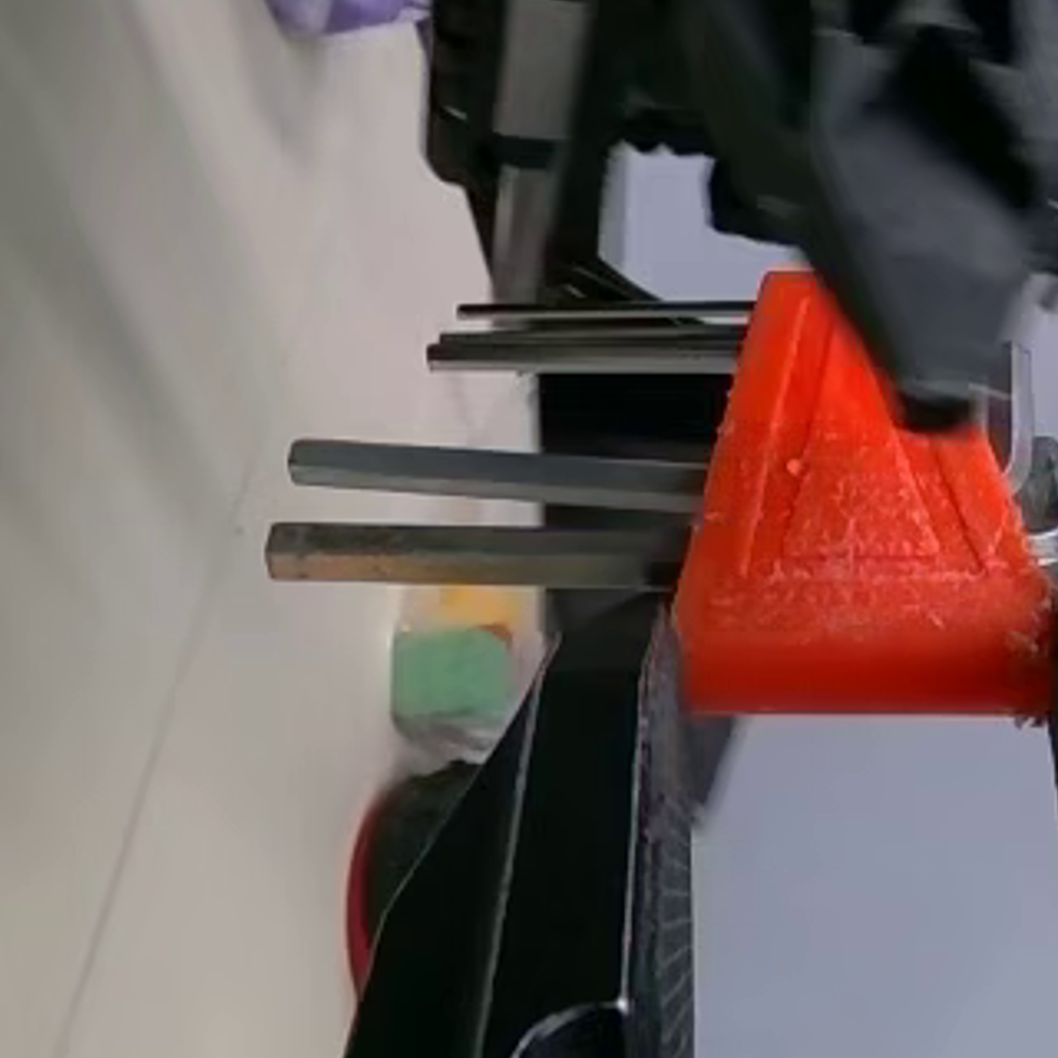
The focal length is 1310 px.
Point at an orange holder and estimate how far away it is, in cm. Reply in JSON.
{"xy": [854, 533], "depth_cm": 10.7}
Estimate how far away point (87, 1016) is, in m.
0.328
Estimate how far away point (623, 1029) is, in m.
0.062
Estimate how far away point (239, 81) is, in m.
0.469
